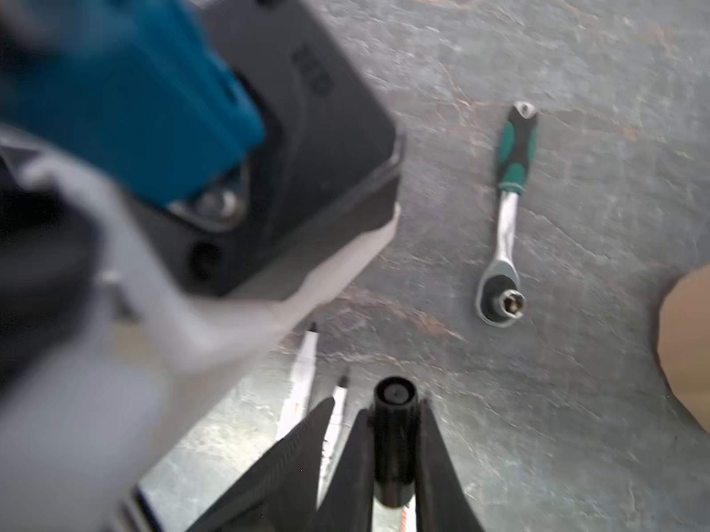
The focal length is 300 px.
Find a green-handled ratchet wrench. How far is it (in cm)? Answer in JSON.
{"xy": [500, 302], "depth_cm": 18.2}
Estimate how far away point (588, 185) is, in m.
0.222
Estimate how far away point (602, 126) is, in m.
0.234
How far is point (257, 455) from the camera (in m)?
0.183
